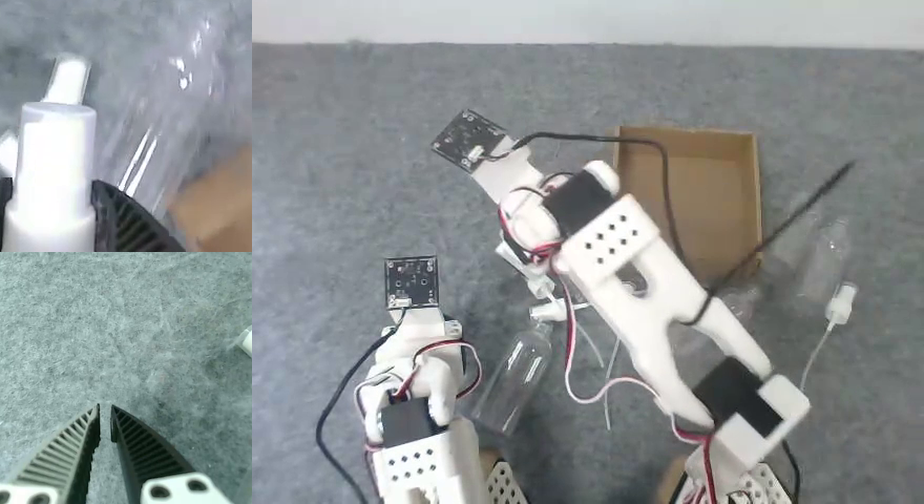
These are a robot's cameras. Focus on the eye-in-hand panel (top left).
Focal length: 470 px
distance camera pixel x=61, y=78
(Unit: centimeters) 24.5 centimeters.
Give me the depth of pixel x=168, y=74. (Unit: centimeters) Looks like 25.6 centimeters.
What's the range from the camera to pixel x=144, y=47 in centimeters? It's 25.2 centimeters away.
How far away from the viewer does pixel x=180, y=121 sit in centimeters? About 25.9 centimeters.
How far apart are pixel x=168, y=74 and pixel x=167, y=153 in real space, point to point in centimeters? I get 4.3 centimeters.
